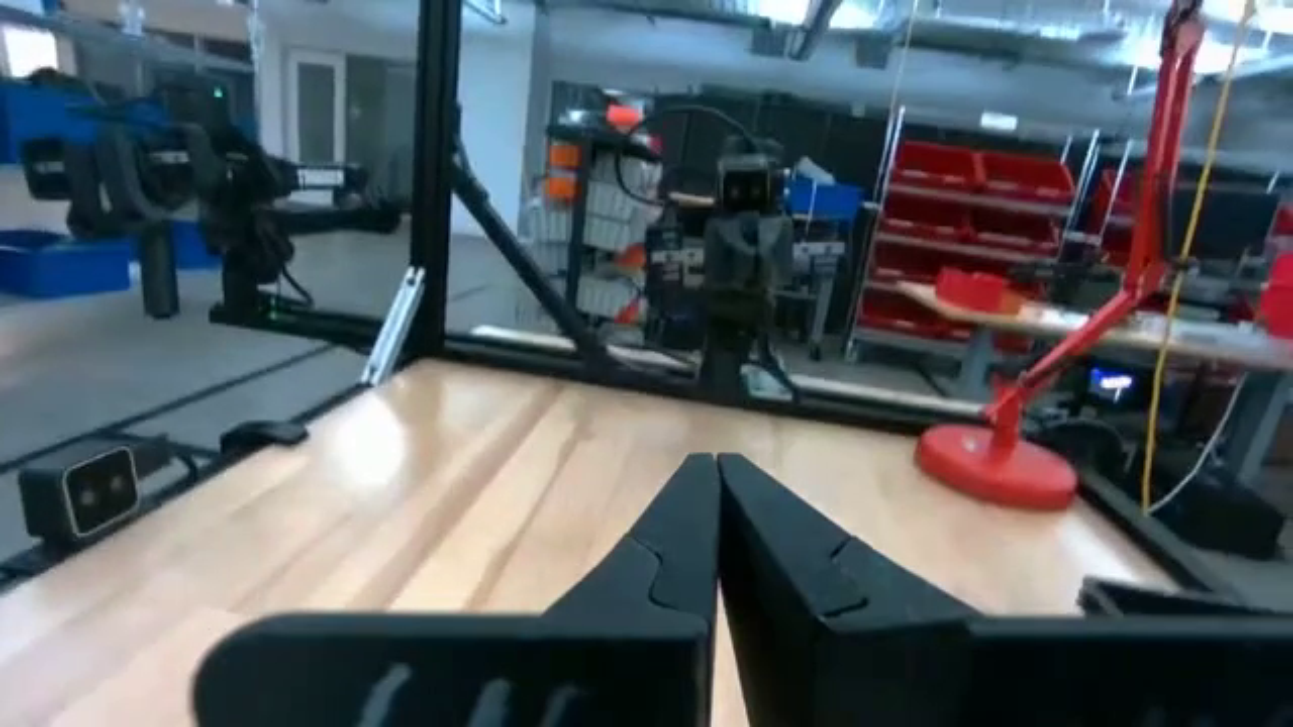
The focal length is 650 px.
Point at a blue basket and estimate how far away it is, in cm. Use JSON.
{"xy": [65, 261], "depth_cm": 269.8}
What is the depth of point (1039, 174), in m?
4.198
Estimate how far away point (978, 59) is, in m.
4.518
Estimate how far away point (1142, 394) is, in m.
3.215
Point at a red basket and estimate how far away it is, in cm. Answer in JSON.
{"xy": [932, 164], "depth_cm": 431.7}
